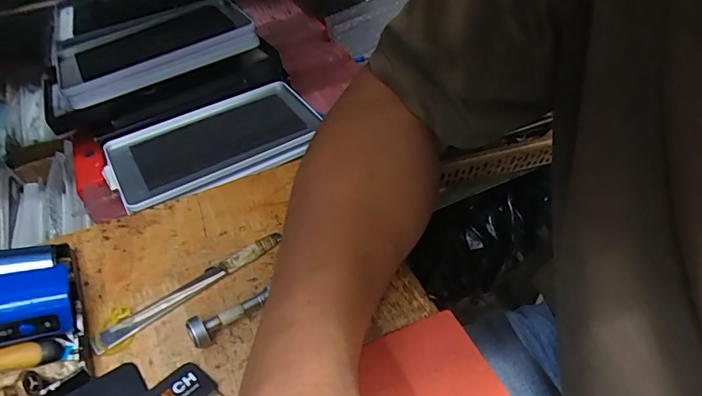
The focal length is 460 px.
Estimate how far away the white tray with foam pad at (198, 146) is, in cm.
42.0
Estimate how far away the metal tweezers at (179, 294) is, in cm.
29.4
